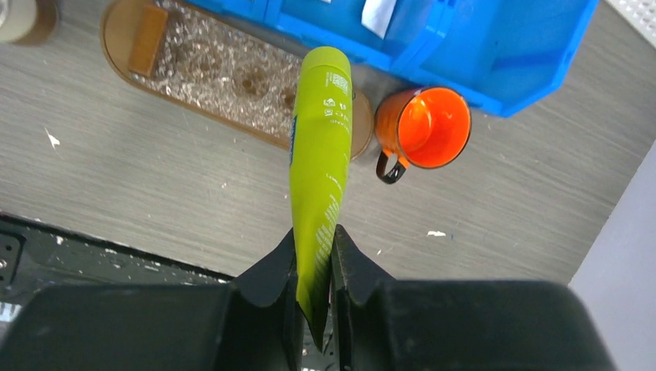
Length of the straight line joining the spot at pixel [432, 77] and the spot at pixel [110, 151], in mm?
Answer: 378 mm
the spot at pixel [172, 305] further than 20 mm from cam
Yes or no?
Answer: yes
Is the spot at pixel [110, 151] nearer to the camera than the spot at pixel [139, 53], or the other way round?
Answer: the spot at pixel [139, 53]
Camera distance of the spot at pixel [93, 148], in mm?
Answer: 381 mm
If I'm looking through this camera, how far away is the spot at pixel [432, 77], in mm?
Answer: 373 mm
How far is the spot at pixel [606, 33] from where the picture was taken, in mm?
Answer: 461 mm
Say the depth of the spot at pixel [535, 246]. Use mm.
Answer: 534 mm
Tell me how far it is between the spot at pixel [606, 33] and the spot at pixel [535, 246]. Use mm.
Answer: 322 mm
